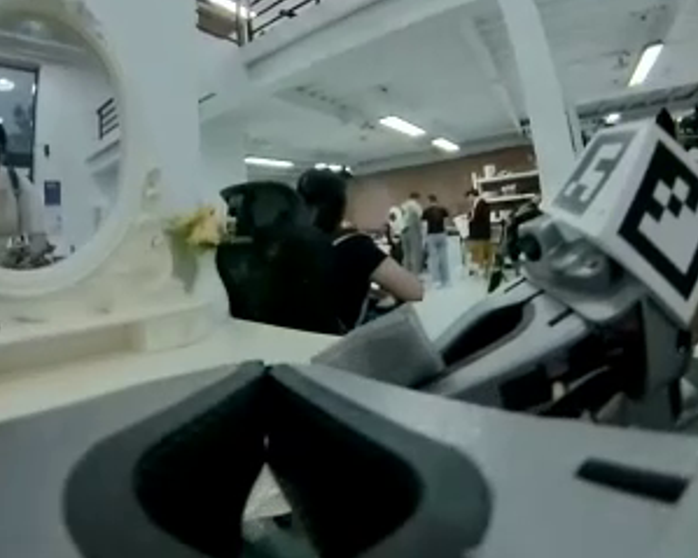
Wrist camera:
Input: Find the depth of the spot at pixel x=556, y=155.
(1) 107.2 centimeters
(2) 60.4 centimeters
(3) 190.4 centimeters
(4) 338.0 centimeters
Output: (3)
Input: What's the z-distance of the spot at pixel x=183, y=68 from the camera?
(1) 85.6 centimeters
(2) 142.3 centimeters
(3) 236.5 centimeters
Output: (1)
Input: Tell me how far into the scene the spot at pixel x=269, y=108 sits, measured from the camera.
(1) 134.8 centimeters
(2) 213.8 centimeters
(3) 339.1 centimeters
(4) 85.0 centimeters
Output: (3)
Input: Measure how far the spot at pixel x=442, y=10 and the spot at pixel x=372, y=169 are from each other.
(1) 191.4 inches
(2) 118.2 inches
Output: (2)
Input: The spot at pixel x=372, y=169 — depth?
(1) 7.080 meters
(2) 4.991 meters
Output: (2)
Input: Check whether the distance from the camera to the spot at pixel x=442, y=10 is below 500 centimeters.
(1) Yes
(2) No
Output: (1)
